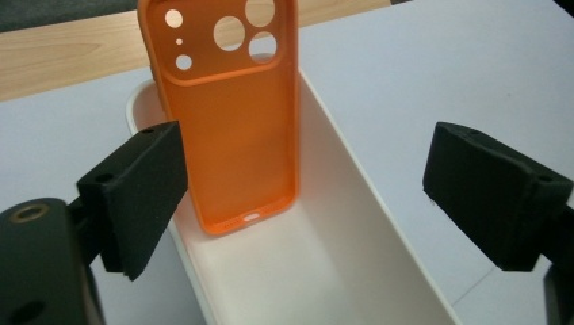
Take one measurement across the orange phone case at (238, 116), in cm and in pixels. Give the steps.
Real size ≈ 7.5 cm
Edges: (169, 118), (298, 115)
Size in the image = sqrt((298 - 169)^2 + (118 - 115)^2) = 129 px
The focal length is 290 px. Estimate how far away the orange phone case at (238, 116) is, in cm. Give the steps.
Depth = focal length * real size / size in the image = 290 * 7.5 / 129 = 16.9 cm
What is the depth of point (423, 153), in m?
0.284
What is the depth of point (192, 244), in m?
0.202
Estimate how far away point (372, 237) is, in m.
0.159
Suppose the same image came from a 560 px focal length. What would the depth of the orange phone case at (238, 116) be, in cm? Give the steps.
Depth = focal length * real size / size in the image = 560 * 7.5 / 129 = 32.6 cm
